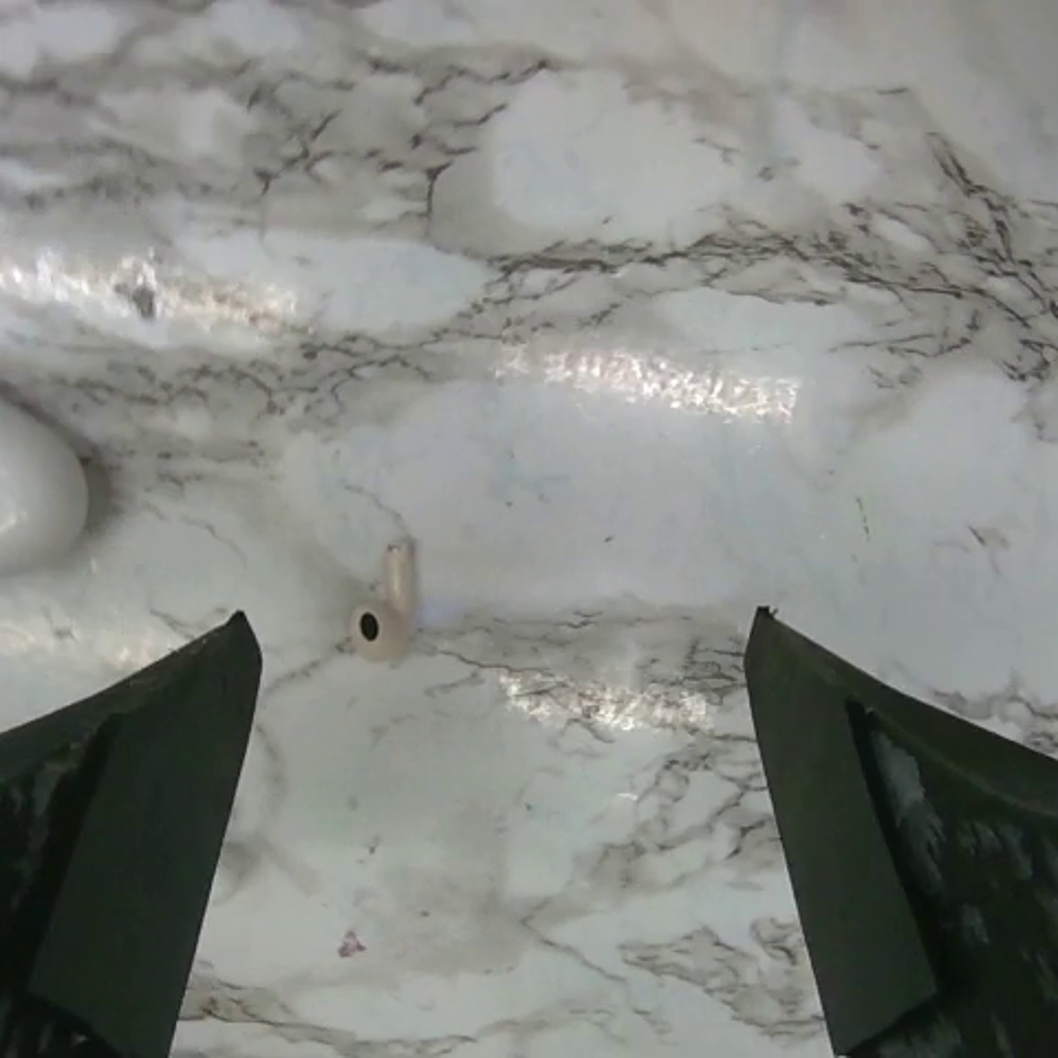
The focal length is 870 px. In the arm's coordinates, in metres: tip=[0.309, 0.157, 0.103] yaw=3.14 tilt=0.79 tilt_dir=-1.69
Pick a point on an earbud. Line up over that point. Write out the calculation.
Earbud: pixel (384, 622)
Going straight down, the gripper lands at: (474, 579)
Offset right in the picture ≈ -0.023 m
Offset up in the picture ≈ -0.009 m
Picture right, in the arm's axes = (cos(yaw), sin(yaw)) = (cos(3.14), sin(3.14)) = (-1.000, 0.002)
Picture up, in the arm's axes = (-sin(yaw), cos(yaw)) = (-0.002, -1.000)
Move = offset right × picture right + offset up × picture up = -0.023 × (-1.000, 0.002) + (-0.009) × (-0.002, -1.000) = (0.023, 0.009) m
Goal = tip + move = (0.309, 0.157) + (0.023, 0.009) = (0.332, 0.166) m
Distance to move = √(0.023² + 0.009²) = 0.025 m
Lined up before moving (within 0.02 m)? 0.025 ≥ 0.02, so no
